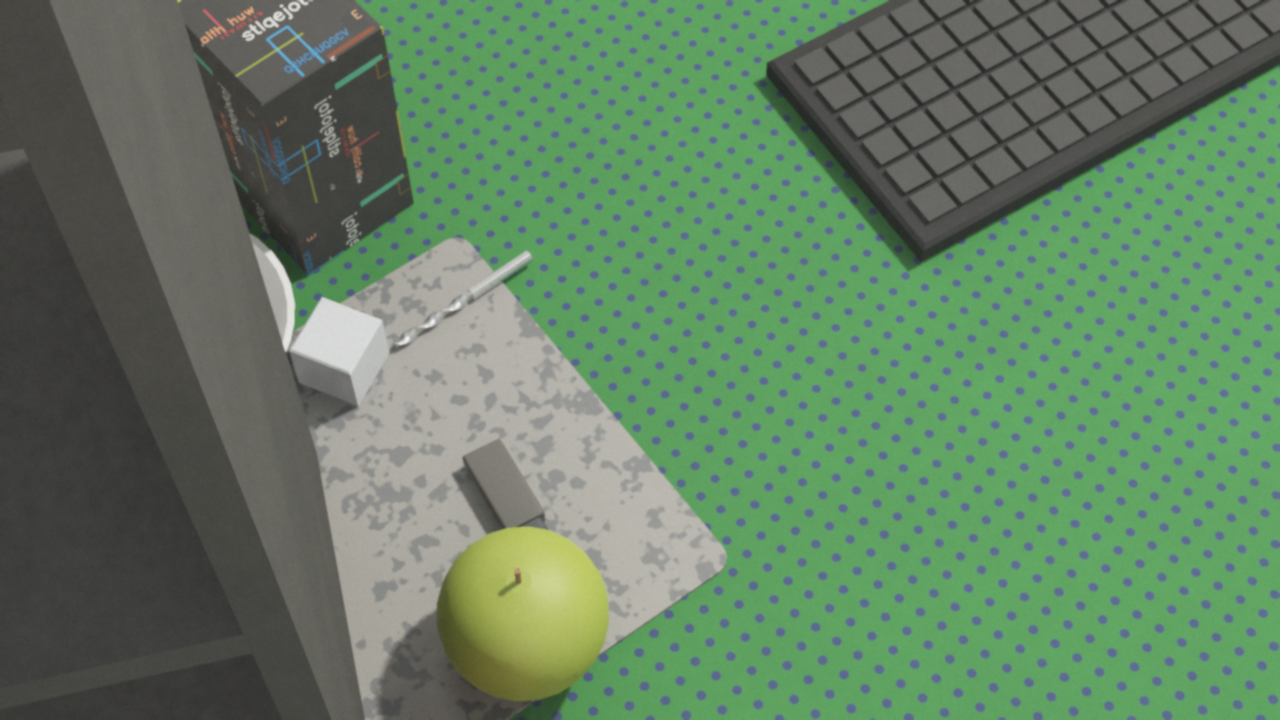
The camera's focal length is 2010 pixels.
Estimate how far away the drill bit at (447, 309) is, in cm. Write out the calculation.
Real span ≈ 7.7 cm
Edge pixels: (394, 345), (530, 255)
Span in the image = √((530 − 394)² + (345 − 255)²) = 163 px
Distance from the camera = focal length × real span / span in the image = 2010 × 7.7 / 163 = 95.0 cm
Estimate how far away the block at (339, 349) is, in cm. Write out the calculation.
Real span ≈ 3.9 cm
Edge pixels: (323, 391), (355, 310)
Span in the image = √((355 − 323)² + (391 − 310)²) = 87 px
Distance from the camera = focal length × real span / span in the image = 2010 × 3.9 / 87 = 90.1 cm
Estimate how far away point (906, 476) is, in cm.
88.6
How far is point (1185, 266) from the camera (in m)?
0.941
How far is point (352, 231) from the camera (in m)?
0.938
